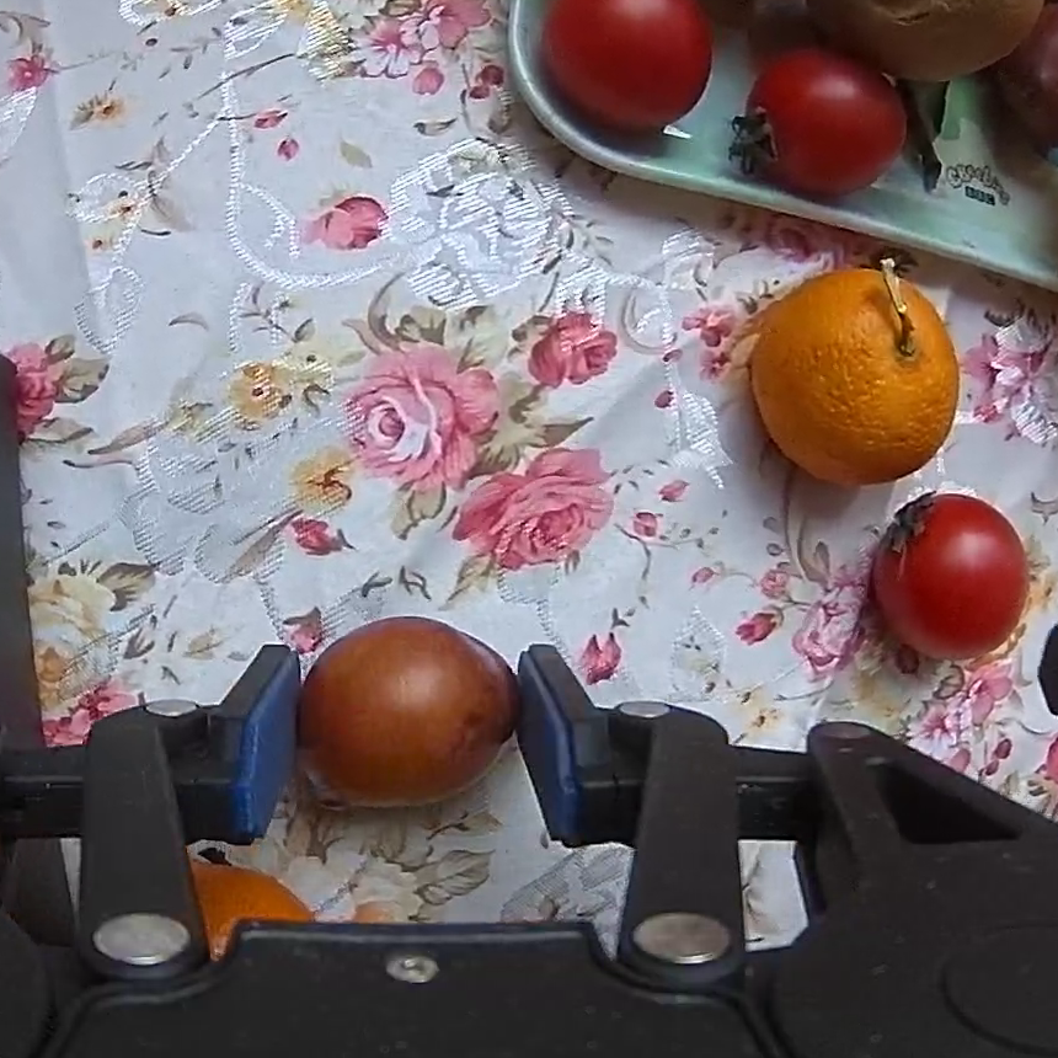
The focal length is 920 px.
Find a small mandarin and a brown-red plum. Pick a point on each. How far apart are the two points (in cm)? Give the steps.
Small mandarin: at (244, 899), depth ≈ 14.5 cm
Brown-red plum: at (410, 711), depth ≈ 13.5 cm
Gap across the image ≈ 4.9 cm
Depth gap = 14.5 − 13.5 = 1.0 cm
Straight-line distance = √(gap across the image² + depth gap²) = √(4.9² + 1.0²) = 5.0 cm
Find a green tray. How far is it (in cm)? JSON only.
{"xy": [850, 213], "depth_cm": 17.6}
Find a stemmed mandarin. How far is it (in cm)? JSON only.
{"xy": [858, 380], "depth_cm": 15.2}
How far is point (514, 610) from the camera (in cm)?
17.5
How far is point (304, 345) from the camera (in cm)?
17.6
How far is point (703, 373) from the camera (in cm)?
18.1
